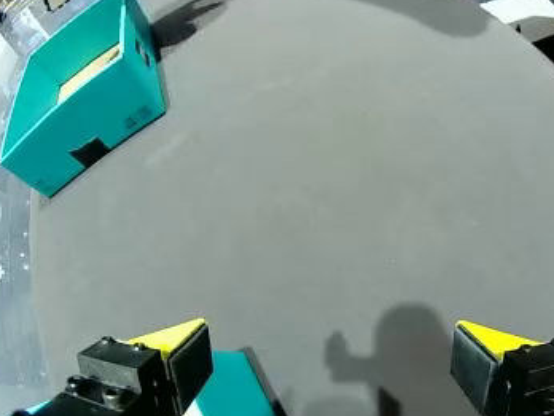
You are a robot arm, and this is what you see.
Query: How far away from the viewer does the point at (433, 236) sit? Use a full sentence.
Result: The point at (433, 236) is at a depth of 34.0 centimeters.
Query: Looking at this photo, what's the depth of the point at (124, 34)? Use a full sentence.
Result: The distance between the lens and the point at (124, 34) is 45.6 centimeters.
Query: Given the point at (268, 77) and the point at (360, 203), return the one farther from the camera. Use a full sentence.
Result: From the camera's viewpoint, the farther of the point at (268, 77) and the point at (360, 203) is the point at (268, 77).
Query: Does the point at (378, 341) lie beyond 60 centimeters of the camera?
Result: nope
Query: distance between the point at (124, 34) and the point at (378, 341)? Use a full sentence.
Result: Between the point at (124, 34) and the point at (378, 341), the distance is 56.4 centimeters.
Query: Distance between the point at (83, 188) and the point at (433, 236) please
Use a full sentence.
Result: The point at (83, 188) and the point at (433, 236) are 56.0 centimeters apart.
Query: How far from the camera would you say the point at (535, 145) is? Use a full sentence.
Result: The distance from the camera to the point at (535, 145) comes out to 34.0 centimeters.
Query: Judging from the image, how far is the point at (268, 77) from the point at (360, 203)? Use a full sentence.
Result: The point at (360, 203) lies at a distance from the point at (268, 77) of about 26.3 centimeters.
